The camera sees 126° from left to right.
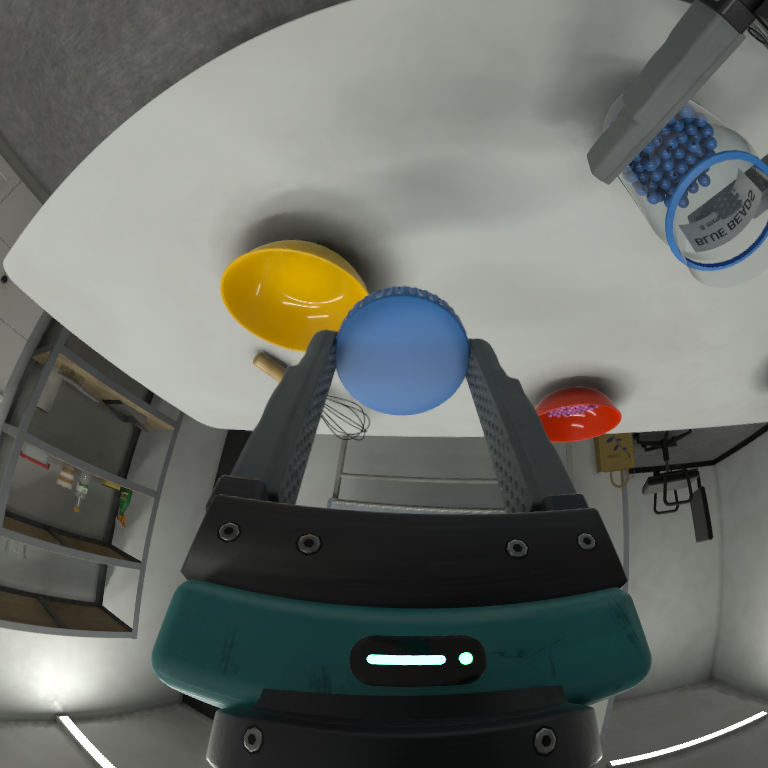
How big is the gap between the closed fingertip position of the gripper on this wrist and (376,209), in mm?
123

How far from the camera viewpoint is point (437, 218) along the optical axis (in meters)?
0.227

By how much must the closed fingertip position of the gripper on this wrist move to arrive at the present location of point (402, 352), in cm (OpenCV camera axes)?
(0.0, 0.2, -1.2)

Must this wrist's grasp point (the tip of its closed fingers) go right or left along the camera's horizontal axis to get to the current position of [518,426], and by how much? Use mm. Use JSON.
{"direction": "right", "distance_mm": 33}

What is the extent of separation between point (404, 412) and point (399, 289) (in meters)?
0.060

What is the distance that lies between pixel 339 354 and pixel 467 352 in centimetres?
5.8

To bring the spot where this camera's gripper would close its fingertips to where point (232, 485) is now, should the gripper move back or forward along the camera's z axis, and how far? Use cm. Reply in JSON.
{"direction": "back", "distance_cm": 9.3}

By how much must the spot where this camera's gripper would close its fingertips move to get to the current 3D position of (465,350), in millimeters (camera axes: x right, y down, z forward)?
(28, 1, -14)

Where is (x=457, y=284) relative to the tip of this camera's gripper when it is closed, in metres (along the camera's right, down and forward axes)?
(0.054, -0.068, 0.116)

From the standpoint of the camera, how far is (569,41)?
9.8 cm

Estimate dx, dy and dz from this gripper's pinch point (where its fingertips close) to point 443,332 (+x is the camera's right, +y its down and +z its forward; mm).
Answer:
(17, -6, -18)

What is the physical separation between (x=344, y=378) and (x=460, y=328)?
0.058 m

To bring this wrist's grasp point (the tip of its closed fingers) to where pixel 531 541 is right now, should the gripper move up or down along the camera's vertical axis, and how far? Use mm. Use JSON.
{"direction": "down", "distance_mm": 46}

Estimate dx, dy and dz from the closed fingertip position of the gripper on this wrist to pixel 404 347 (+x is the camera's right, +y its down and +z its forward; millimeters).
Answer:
(0, 0, -13)

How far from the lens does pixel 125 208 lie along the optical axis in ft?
0.730

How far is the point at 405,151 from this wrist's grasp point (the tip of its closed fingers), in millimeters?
128

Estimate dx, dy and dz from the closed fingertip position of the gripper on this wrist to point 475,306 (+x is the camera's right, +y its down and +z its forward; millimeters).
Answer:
(74, -54, 137)

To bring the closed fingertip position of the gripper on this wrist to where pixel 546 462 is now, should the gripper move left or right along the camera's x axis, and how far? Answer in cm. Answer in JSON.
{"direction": "right", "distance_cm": 3.7}

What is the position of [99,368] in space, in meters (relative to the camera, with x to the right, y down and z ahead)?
(-1.739, -0.095, 1.638)

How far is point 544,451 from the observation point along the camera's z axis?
93 millimetres
